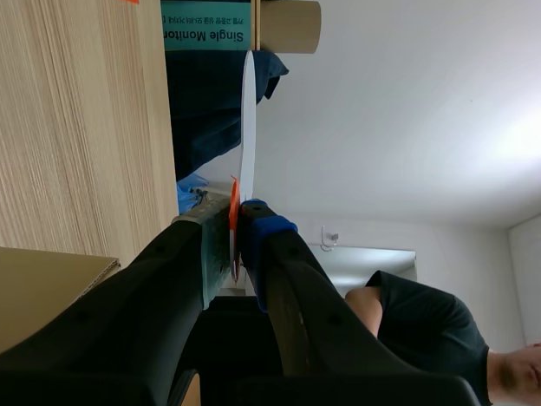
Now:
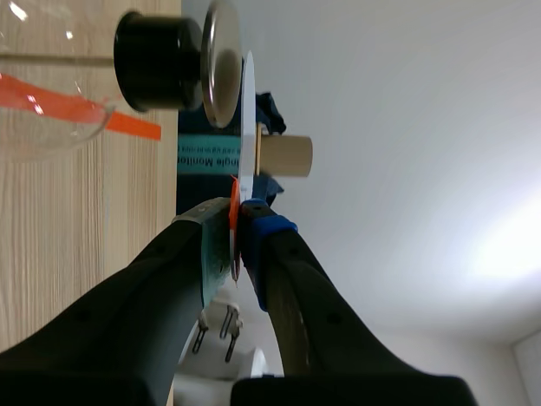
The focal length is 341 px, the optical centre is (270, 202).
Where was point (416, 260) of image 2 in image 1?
[425, 150]
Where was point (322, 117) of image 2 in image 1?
out of view
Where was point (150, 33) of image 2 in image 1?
moved
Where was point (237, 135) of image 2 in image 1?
[233, 2]
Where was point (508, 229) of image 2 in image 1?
[528, 114]
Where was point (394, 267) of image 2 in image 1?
[402, 157]
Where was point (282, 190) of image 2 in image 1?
[286, 71]
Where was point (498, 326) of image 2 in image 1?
[497, 213]
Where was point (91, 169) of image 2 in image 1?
[52, 34]
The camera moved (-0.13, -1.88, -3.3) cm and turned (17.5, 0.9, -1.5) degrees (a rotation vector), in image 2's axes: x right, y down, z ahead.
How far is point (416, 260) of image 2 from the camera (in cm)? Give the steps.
Same point in image 1: (425, 150)
Lens distortion: small
With the camera's turn undone = (425, 150) rotated by (-17.5, -0.9, 1.5) degrees = (419, 259)
Shift in x = 419 - 416 = 3 px, too small to triangulate
Depth ≈ 164.3 cm
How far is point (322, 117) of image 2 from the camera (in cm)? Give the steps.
Same point in image 1: out of view, so can't triangulate
Depth ≈ 111.8 cm
